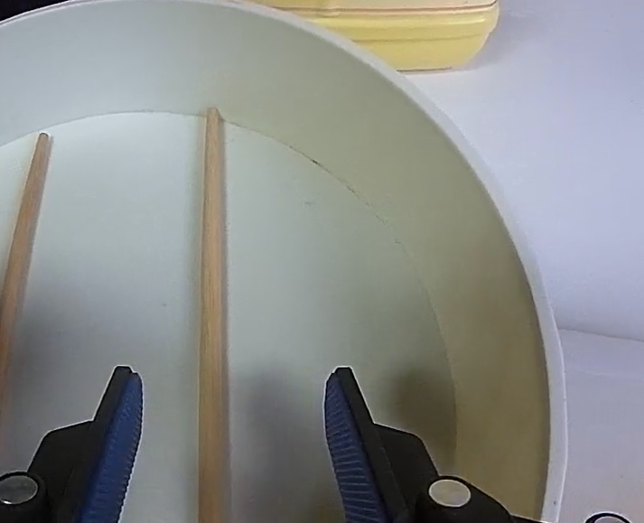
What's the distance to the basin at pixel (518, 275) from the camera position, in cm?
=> The basin at pixel (518, 275) sits 12.7 cm from the camera.
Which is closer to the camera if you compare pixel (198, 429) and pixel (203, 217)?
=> Of pixel (198, 429) and pixel (203, 217), the shallower in depth is pixel (198, 429).
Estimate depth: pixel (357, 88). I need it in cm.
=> Pixel (357, 88) has a depth from the camera of 16.8 cm.
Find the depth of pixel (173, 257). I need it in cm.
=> The camera depth at pixel (173, 257) is 19.2 cm.
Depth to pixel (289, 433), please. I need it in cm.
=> Pixel (289, 433) appears at a camera distance of 16.4 cm.
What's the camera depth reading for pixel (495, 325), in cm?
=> The range from the camera to pixel (495, 325) is 13.9 cm.
